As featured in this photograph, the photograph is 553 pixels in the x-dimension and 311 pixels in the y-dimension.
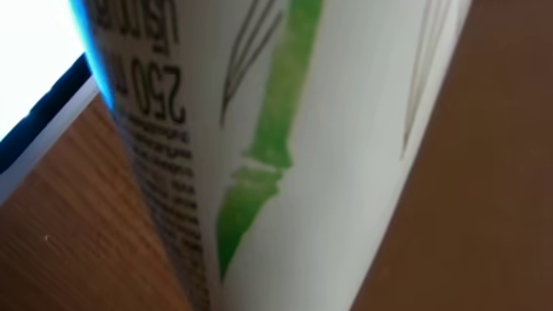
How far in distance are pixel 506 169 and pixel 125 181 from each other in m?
0.201

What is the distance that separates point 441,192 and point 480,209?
0.079 feet

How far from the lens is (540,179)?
0.786 ft

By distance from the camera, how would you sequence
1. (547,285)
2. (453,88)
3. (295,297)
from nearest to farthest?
(295,297), (453,88), (547,285)

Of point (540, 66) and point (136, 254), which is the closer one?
point (540, 66)

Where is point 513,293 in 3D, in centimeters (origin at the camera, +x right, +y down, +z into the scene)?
(15.5, 9.0, 30.4)

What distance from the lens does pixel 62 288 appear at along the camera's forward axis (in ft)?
0.696

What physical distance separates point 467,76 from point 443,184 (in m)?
0.073

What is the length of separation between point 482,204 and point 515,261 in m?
0.053

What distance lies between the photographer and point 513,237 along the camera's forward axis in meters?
0.273

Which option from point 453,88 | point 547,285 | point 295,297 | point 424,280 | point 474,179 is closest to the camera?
point 295,297

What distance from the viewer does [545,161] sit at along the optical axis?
0.231m

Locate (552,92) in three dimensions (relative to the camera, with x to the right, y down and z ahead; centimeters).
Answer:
(12.2, -2.8, 20.5)

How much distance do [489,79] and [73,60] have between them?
0.173 meters

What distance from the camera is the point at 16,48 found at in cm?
12.1

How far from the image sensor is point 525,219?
0.262 metres

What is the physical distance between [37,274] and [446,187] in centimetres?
21.3

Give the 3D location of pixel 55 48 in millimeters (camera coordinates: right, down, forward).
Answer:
(-63, -31, 131)

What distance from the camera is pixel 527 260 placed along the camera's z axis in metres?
0.281

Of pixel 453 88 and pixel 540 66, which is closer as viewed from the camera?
pixel 540 66

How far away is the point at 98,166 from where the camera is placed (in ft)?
0.771

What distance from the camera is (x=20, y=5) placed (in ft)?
0.396

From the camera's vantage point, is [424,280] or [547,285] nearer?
[547,285]
